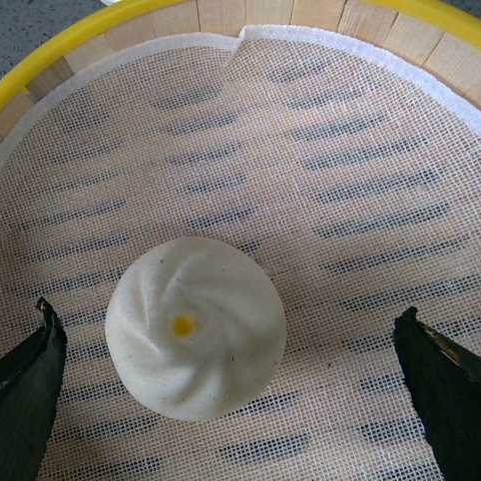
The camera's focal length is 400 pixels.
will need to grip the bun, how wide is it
5.5 cm

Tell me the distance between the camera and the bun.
The depth is 10.9 cm.

